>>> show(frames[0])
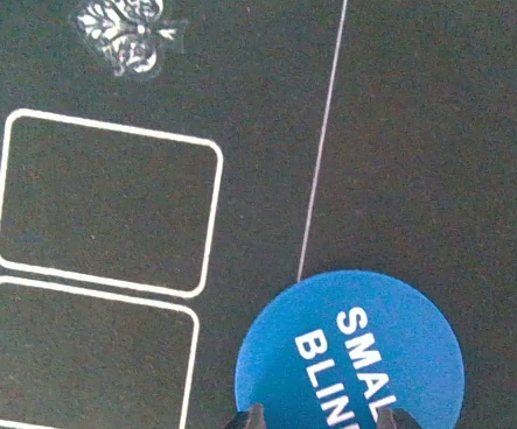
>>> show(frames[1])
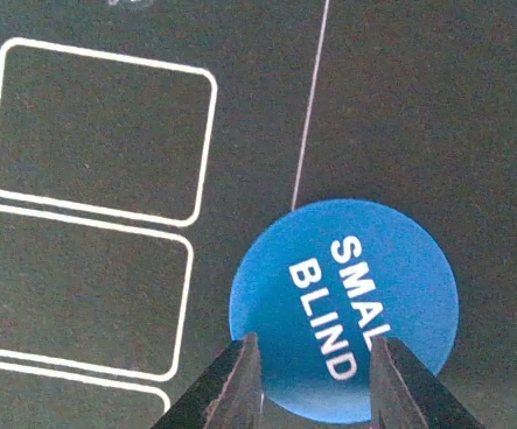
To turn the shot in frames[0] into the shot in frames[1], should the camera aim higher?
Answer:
no
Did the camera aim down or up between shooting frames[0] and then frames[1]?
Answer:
down
